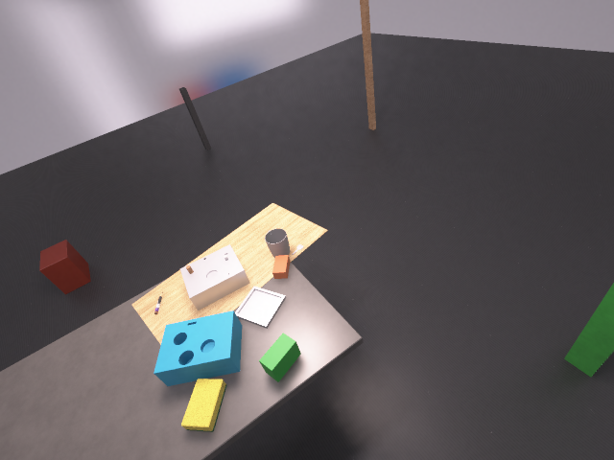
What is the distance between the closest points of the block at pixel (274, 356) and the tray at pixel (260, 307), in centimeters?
Roughly 9 centimeters.
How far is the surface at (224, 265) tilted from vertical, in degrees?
Roughly 90 deg.
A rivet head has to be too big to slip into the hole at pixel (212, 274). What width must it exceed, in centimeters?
Roughly 4 centimeters.
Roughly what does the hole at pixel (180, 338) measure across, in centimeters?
Roughly 4 centimeters.
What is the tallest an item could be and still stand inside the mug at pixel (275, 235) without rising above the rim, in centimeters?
Roughly 8 centimeters.
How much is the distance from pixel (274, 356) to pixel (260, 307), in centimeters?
Roughly 22 centimeters.
